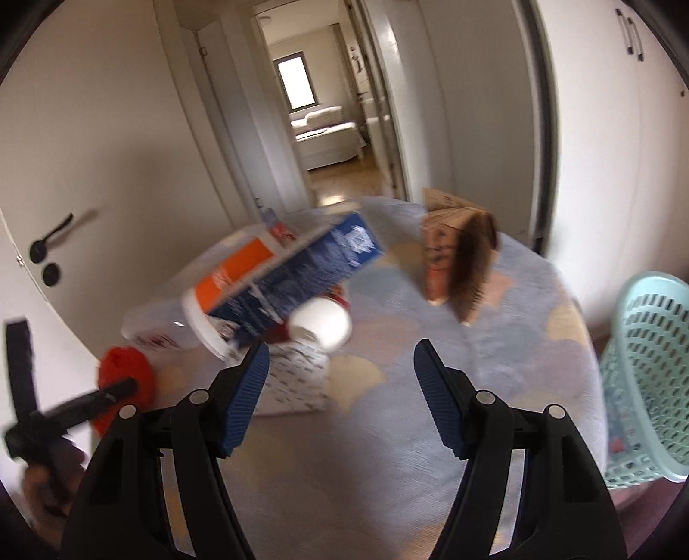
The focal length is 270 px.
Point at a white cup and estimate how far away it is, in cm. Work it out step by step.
Position in the image: (322, 326)
Edges: (314, 340), (330, 297)
Apparent size = √((330 − 314)² + (340 − 297)²) = 46 px
Real size ≈ 3.6 cm
Distance from the camera = focal length × real size / apparent size = 270 × 3.6 / 46 = 21.1 cm
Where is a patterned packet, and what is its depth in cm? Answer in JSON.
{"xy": [297, 378], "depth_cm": 19.7}
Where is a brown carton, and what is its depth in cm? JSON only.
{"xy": [457, 258], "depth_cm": 18.8}
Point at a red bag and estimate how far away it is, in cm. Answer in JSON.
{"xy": [124, 365], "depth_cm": 20.3}
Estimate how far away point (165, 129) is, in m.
0.70
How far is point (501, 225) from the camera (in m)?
0.60
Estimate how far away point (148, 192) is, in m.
0.65
